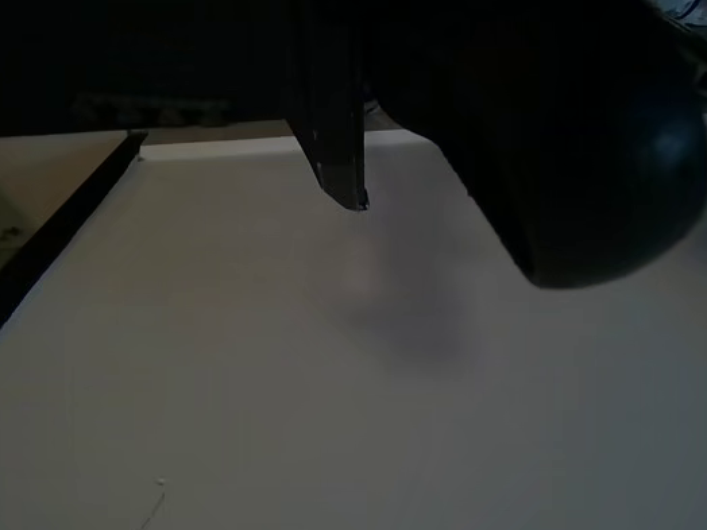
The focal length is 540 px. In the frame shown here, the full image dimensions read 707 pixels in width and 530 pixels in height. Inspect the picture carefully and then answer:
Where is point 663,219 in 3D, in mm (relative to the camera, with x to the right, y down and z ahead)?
(38, -6, 64)

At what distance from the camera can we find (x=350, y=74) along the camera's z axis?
7.2 cm

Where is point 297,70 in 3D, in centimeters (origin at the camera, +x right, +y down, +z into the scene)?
(-0.8, -2.6, 7.2)

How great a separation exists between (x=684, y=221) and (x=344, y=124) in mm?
48

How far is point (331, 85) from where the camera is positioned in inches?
2.86

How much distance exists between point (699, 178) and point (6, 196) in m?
0.973

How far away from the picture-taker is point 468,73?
70 mm

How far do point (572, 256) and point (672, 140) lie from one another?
2.1cm

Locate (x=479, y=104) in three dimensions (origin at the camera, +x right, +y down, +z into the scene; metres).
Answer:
(0.017, -0.022, 0.071)

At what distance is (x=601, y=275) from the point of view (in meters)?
0.079

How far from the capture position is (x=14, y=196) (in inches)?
32.97

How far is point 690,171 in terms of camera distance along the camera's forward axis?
0.061 meters

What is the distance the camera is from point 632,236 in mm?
68

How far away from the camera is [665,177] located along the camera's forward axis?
0.061 meters

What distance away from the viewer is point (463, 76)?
70 mm
